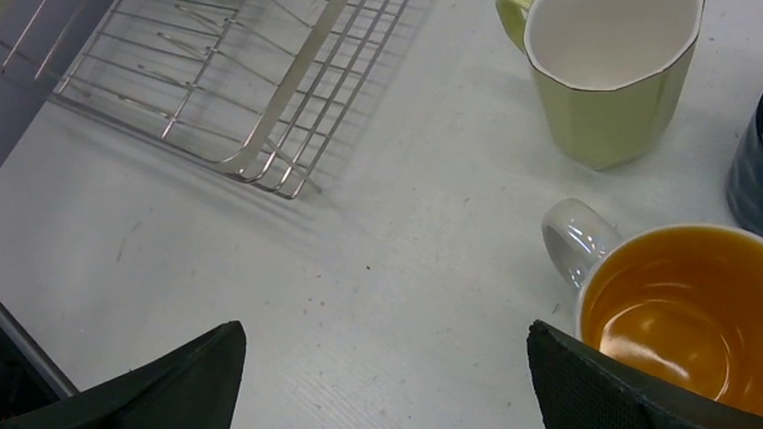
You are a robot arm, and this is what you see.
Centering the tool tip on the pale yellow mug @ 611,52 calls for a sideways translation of 13.0 cm to the right.
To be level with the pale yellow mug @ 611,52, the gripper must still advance 19.8 cm.
